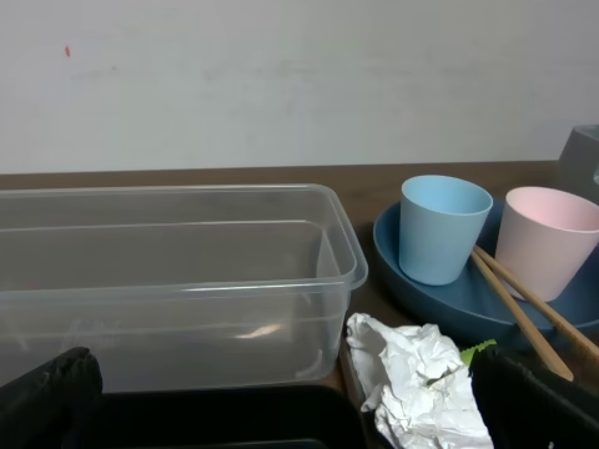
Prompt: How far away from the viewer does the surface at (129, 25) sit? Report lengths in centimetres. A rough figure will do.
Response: ~49 cm

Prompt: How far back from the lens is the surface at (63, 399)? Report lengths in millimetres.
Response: ~78 mm

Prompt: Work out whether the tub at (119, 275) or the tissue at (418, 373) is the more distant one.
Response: the tub

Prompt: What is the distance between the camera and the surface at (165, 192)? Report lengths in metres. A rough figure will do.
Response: ~0.32 m

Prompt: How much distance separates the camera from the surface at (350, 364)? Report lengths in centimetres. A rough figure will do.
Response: ~29 cm

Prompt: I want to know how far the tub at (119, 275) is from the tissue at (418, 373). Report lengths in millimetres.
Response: ~260 mm

